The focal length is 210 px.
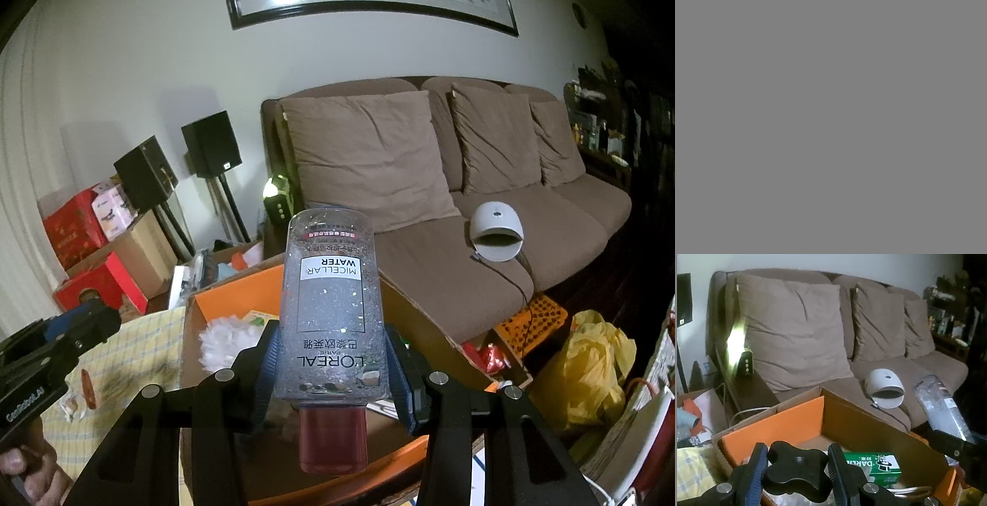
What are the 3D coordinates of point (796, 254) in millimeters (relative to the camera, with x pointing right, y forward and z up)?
(-175, 1032, 739)

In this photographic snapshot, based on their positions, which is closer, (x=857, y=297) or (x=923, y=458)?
(x=923, y=458)

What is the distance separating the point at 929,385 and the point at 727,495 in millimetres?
197

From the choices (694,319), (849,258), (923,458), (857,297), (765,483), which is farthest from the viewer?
(849,258)

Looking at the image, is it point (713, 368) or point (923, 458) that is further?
point (713, 368)

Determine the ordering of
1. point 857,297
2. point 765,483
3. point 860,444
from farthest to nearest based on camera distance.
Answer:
point 857,297
point 860,444
point 765,483

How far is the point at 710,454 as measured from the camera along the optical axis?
299 millimetres

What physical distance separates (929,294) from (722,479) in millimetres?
2758

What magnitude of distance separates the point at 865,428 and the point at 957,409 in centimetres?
22.3

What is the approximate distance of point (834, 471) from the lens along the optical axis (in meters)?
0.092

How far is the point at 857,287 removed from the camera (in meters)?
1.119

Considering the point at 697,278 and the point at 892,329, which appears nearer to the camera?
the point at 697,278

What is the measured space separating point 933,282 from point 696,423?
9.612 feet

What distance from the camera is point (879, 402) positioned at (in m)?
0.851

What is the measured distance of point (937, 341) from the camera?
1.850m

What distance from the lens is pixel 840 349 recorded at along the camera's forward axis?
1.036 m

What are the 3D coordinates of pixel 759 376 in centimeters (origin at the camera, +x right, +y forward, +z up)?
(-21.8, 59.4, 1.1)

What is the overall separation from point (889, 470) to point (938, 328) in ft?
7.036

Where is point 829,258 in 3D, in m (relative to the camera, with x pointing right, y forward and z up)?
(0.014, 1.189, 0.794)

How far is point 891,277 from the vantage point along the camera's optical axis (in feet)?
5.511

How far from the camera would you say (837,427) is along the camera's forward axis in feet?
1.410

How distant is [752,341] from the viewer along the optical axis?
0.741 metres

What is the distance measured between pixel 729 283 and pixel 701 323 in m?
0.272
